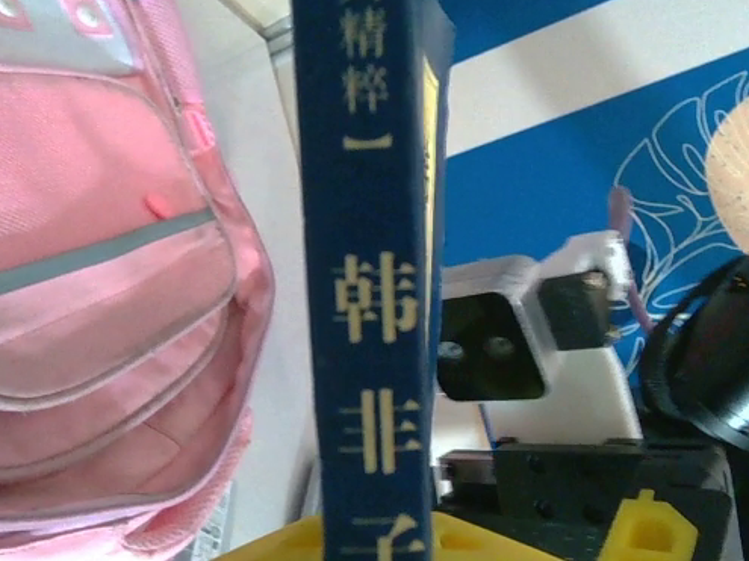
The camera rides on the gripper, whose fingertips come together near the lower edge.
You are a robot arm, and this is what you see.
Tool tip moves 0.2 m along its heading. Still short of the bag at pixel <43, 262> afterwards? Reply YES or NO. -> NO
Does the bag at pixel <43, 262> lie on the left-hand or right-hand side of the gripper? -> Left
